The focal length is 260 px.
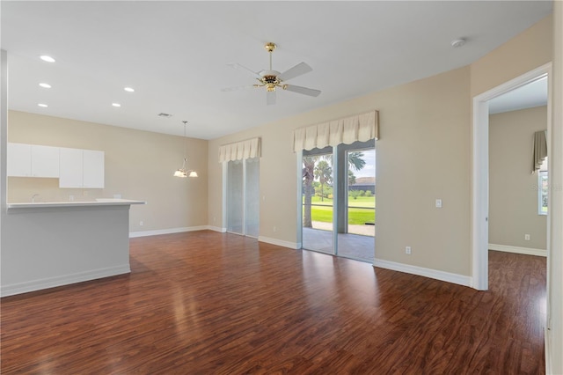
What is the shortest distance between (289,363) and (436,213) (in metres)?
3.07

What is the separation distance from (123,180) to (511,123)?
9.34 metres

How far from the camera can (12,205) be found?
3.20 m

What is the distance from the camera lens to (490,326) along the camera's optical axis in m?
2.53

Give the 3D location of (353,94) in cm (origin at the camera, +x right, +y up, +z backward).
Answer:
(128, 165, -464)

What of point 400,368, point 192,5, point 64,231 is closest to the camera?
point 400,368

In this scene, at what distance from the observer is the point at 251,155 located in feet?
22.9

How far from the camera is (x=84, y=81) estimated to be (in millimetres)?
4051

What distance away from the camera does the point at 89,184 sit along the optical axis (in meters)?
6.27

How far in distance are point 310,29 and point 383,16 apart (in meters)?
0.70

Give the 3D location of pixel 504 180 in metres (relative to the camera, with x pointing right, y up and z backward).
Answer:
(4.77, 0.14, -5.57)

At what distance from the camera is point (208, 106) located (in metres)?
5.24

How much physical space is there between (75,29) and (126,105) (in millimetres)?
2655

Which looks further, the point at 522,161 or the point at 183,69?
the point at 522,161

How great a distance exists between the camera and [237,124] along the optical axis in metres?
6.75

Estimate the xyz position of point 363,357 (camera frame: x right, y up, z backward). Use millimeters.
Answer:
(655, -1356, -2074)

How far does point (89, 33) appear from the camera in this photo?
278 cm

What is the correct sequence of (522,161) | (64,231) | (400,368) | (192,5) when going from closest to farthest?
(400,368) < (192,5) < (64,231) < (522,161)

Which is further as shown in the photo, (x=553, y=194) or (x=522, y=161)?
(x=522, y=161)

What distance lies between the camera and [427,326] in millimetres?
2533

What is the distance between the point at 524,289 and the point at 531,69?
2.75m

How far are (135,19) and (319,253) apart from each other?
186 inches

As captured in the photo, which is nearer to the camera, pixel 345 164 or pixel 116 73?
pixel 116 73
